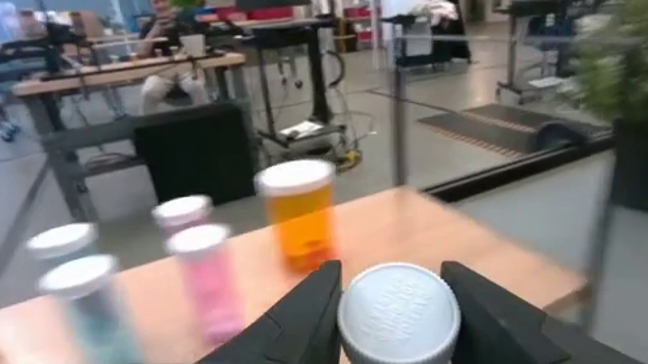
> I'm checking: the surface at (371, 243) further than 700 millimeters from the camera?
nope
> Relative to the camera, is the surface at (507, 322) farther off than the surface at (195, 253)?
nope
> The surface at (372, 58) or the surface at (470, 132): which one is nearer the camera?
The surface at (470, 132) is in front.
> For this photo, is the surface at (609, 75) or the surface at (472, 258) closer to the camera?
The surface at (472, 258) is closer.
